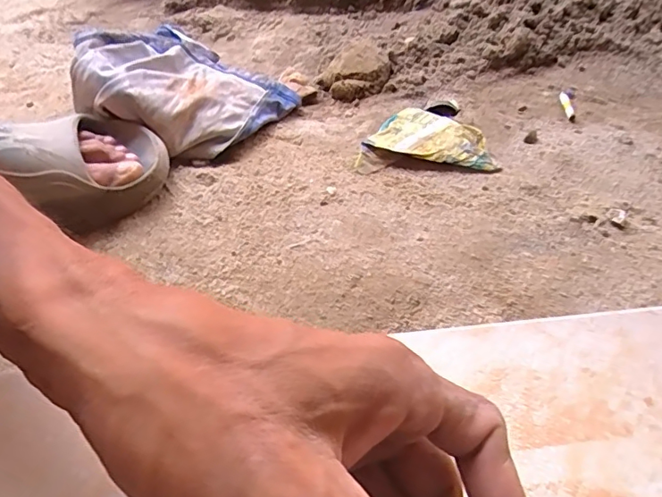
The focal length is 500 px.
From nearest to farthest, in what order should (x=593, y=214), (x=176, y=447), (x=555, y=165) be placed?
(x=176, y=447), (x=593, y=214), (x=555, y=165)

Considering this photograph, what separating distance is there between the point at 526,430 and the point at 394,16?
665 mm

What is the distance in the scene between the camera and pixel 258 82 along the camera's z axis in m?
0.586

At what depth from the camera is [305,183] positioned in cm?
48.0

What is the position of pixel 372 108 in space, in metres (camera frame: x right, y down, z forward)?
(0.049, -0.166, 0.594)

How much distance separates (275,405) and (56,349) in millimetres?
59

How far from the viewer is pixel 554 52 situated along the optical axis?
61.4 cm

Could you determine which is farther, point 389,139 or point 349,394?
point 389,139

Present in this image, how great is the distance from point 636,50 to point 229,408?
69.3 centimetres

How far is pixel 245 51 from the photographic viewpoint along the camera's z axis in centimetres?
76.3

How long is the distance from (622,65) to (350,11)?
0.393m

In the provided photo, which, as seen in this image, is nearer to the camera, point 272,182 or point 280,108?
point 272,182

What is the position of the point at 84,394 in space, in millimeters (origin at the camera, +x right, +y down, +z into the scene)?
(-62, 37, 129)

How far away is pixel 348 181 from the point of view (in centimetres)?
47.9

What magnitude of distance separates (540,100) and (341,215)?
307mm

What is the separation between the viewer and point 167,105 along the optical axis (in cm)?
49.5

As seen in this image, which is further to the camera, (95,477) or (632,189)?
(632,189)

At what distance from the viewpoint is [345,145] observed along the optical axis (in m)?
0.529

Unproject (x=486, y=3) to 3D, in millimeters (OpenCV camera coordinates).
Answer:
(203, -320, 646)

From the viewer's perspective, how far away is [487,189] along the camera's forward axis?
1.537ft

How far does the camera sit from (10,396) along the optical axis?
25.0 cm

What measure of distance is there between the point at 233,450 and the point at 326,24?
2.460ft

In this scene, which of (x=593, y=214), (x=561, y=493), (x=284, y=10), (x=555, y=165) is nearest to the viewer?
(x=561, y=493)
